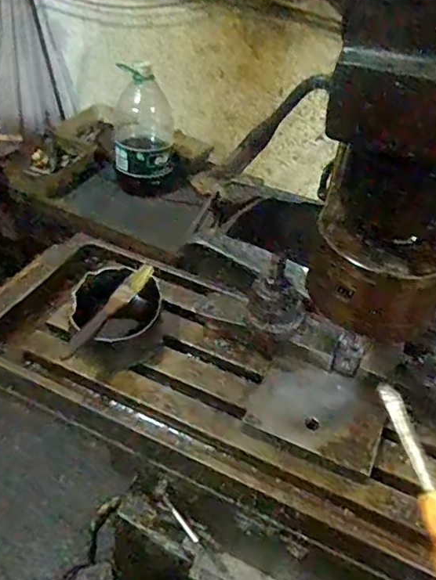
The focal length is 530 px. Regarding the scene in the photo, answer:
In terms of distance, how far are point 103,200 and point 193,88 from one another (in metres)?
0.56

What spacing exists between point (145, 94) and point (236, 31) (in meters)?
0.40

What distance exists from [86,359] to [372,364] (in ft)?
1.03

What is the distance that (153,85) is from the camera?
145.9cm

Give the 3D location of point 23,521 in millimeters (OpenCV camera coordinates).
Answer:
(-480, 572, 1297)

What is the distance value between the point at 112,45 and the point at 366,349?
5.682 ft

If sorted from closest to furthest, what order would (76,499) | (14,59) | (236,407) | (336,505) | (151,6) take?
(336,505)
(236,407)
(76,499)
(151,6)
(14,59)

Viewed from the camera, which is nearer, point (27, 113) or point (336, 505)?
point (336, 505)

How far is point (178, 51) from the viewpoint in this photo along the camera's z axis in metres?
1.75

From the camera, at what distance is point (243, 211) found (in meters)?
0.79

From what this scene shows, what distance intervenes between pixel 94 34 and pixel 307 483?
1.83 metres

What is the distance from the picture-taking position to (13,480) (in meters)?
1.38

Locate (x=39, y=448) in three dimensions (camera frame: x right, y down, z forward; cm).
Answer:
(-48.1, 42.7, 141.8)

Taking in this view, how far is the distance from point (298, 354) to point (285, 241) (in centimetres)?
26.5

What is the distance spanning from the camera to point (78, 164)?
162.7 centimetres

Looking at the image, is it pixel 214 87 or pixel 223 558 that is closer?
pixel 223 558

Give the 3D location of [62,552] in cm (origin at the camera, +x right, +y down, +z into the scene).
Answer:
(-37.0, 62.6, 125.1)

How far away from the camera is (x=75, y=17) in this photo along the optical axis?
1.83m

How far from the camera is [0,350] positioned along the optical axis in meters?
0.63

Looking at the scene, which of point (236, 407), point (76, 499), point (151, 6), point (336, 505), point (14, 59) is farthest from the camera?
point (14, 59)

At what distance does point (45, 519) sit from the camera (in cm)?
129.1

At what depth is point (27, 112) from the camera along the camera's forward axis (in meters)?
2.12

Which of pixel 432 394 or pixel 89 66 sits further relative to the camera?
pixel 89 66
